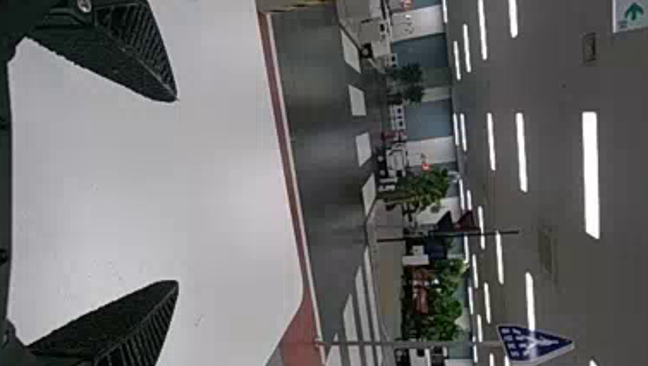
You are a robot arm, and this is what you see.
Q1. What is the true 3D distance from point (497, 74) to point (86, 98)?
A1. 807.4 cm

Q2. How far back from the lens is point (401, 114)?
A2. 1187.8 cm

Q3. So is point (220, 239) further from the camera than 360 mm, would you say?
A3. yes

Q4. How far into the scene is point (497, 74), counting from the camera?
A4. 725.0 cm

